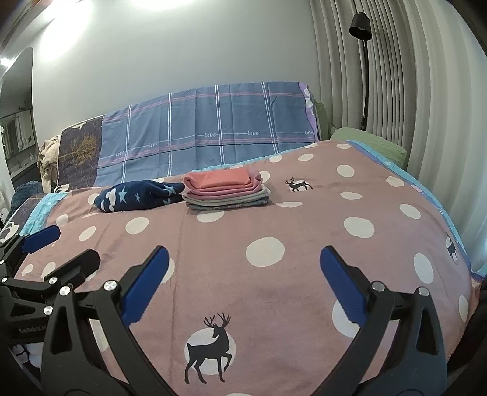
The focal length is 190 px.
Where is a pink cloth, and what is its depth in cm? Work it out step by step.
Position in the image: (237, 176)
Endpoints: (184, 182), (250, 176)
Size in the image = sqrt((250 - 184)^2 + (182 - 176)^2) = 66 px
Physical size ≈ 17.8 cm
Depth = focal length * physical size / size in the image = 190 * 17.8 / 66 = 51.2 cm
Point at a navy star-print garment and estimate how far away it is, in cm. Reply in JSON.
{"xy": [141, 194], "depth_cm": 51.2}
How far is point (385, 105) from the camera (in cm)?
74.4
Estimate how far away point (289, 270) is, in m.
0.27
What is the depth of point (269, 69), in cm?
119.4
